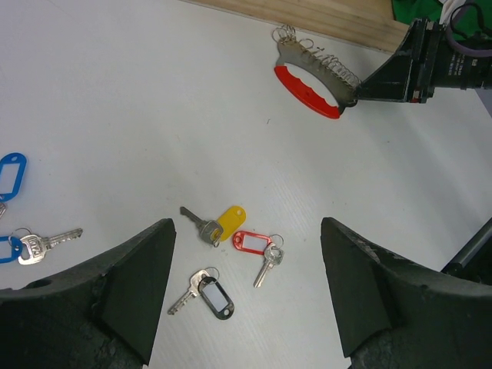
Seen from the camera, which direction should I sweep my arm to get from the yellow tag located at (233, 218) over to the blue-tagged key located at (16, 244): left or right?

left

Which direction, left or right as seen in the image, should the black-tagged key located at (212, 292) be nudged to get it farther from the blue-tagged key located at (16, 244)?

right

